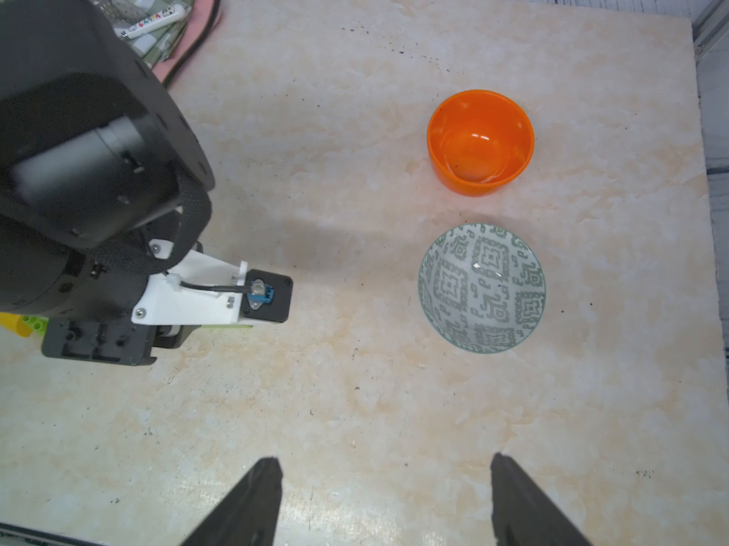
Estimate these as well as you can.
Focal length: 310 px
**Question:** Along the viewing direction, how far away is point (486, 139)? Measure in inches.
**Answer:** 13.5 inches

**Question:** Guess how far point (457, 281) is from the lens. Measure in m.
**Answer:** 0.308 meters

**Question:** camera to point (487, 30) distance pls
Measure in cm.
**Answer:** 40.9 centimeters

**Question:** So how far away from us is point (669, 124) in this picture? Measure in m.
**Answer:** 0.350 meters

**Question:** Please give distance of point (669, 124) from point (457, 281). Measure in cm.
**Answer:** 32.6 centimeters

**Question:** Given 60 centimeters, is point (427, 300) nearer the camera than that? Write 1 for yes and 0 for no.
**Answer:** 1

